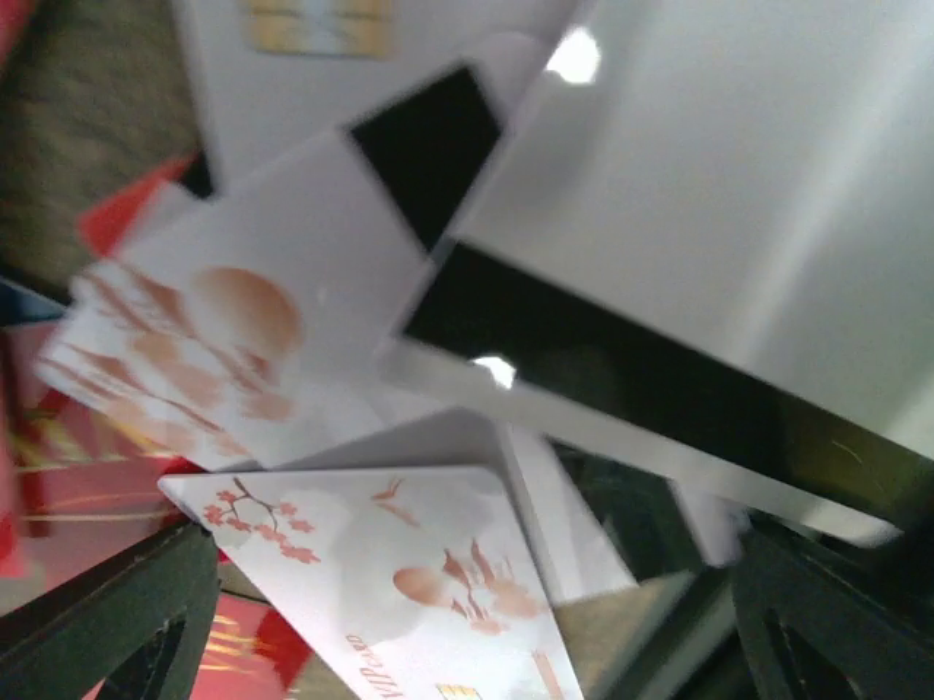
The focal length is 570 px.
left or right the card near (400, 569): left
